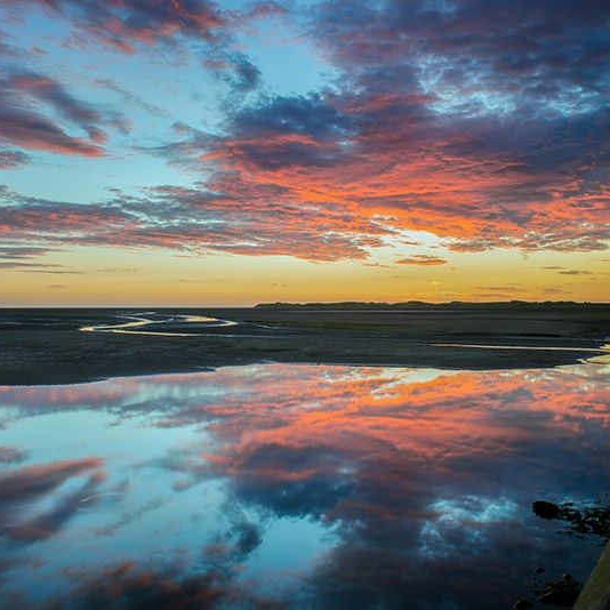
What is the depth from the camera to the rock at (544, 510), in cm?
776.2
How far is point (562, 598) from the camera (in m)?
5.52
